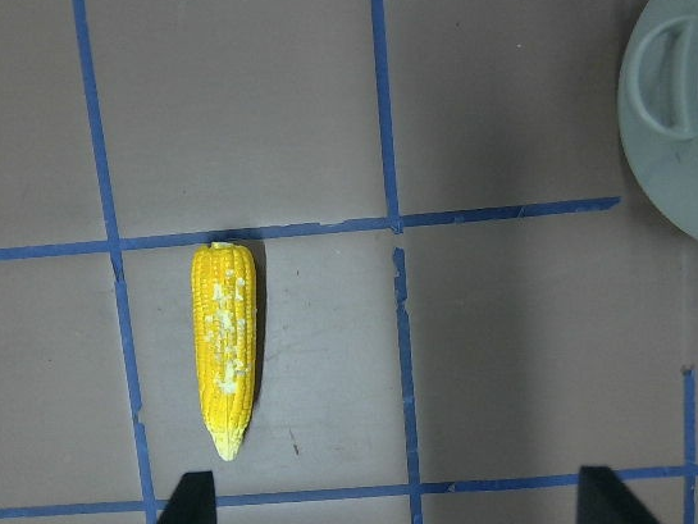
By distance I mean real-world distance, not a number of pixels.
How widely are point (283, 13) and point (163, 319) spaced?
0.891 ft

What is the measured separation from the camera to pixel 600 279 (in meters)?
0.495

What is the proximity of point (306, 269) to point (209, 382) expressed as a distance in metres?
0.121

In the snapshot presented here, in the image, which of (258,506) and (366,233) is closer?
(366,233)

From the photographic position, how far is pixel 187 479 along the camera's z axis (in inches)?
5.52

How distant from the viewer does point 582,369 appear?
1.660 ft

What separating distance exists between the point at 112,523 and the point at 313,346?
0.818 feet

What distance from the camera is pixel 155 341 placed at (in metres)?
0.512

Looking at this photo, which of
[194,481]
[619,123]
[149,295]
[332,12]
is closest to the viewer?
[194,481]

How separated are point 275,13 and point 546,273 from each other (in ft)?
0.997

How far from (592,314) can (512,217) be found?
0.351 feet

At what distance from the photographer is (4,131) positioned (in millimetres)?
490

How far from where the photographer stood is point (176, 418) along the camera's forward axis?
1.711 feet

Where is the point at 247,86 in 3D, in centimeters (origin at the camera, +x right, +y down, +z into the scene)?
(-8.2, -14.2, 48.1)

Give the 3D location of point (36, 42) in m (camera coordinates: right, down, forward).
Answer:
(-0.252, -0.177, 0.480)

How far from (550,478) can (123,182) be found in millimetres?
446

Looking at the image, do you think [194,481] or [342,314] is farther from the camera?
[342,314]

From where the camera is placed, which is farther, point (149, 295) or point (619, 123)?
point (149, 295)

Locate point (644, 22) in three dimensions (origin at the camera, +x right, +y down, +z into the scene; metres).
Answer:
(0.202, -0.164, 0.409)

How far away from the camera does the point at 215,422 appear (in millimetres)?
479

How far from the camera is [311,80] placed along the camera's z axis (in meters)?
0.479

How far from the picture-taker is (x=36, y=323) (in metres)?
0.512

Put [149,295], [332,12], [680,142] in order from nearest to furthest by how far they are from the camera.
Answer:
[680,142] < [332,12] < [149,295]
